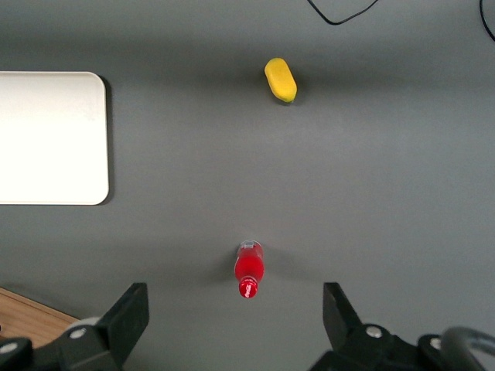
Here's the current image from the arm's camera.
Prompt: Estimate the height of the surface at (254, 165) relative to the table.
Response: 0.000 m

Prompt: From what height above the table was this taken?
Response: 0.612 m

